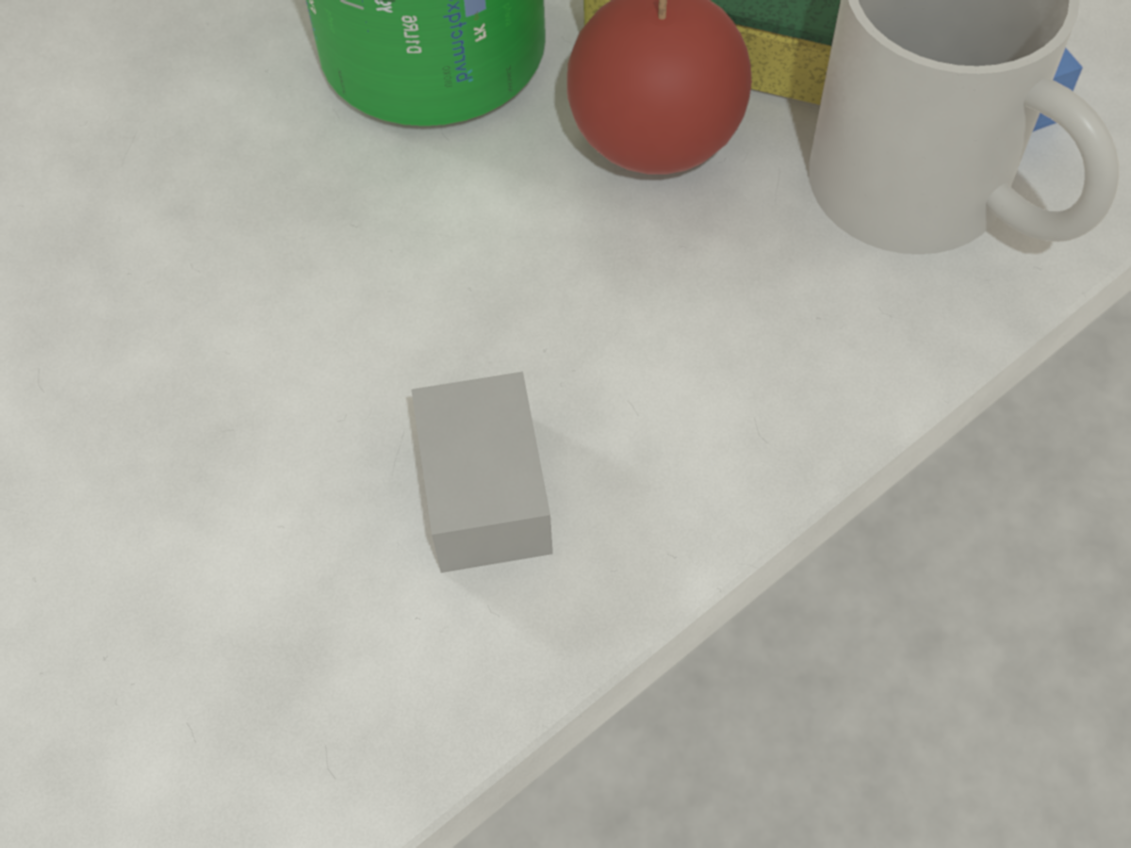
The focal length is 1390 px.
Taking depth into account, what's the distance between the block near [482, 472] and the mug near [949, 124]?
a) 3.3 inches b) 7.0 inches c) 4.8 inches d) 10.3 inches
b)
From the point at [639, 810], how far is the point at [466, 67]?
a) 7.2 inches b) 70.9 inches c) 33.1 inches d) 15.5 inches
c)
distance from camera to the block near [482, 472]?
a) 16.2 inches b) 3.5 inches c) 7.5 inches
a)
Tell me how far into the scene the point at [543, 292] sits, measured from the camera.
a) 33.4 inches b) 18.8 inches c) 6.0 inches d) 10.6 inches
b)
